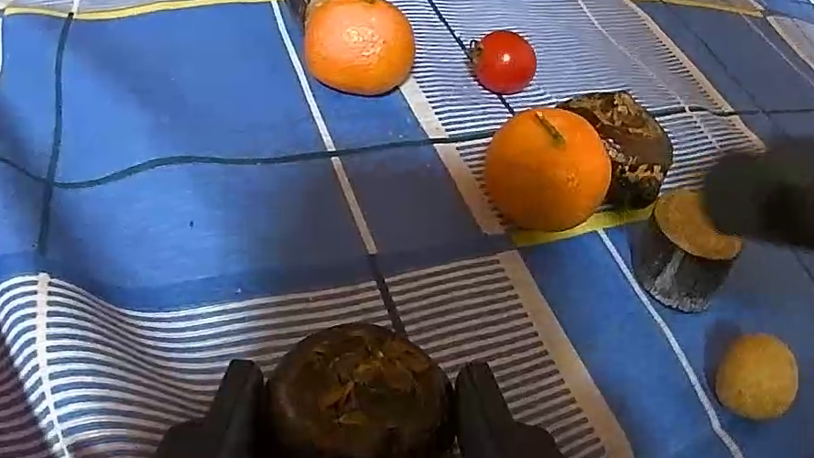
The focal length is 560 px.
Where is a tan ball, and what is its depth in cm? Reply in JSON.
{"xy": [757, 376], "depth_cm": 12.4}
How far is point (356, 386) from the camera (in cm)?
10.4
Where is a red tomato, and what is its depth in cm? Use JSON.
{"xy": [505, 61], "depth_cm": 20.8}
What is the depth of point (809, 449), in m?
0.124
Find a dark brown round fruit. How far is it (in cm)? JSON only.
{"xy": [357, 416], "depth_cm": 10.0}
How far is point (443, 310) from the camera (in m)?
0.151
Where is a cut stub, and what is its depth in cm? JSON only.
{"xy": [681, 250], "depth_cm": 14.6}
